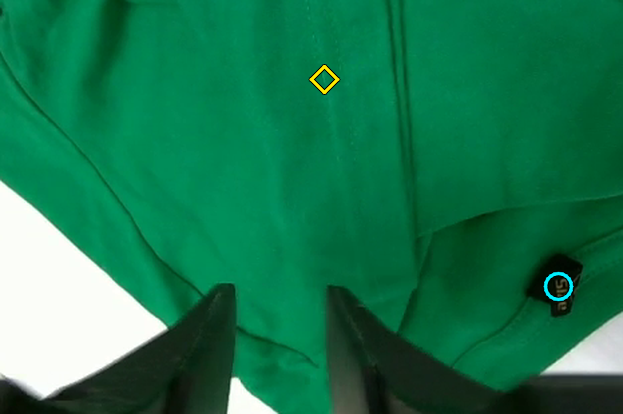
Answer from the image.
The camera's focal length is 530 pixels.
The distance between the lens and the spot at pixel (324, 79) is 16.7 cm.
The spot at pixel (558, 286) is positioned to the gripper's right.
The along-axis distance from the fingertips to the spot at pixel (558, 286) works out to 1.2 cm.
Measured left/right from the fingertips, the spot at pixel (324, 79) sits 1.4 cm right.
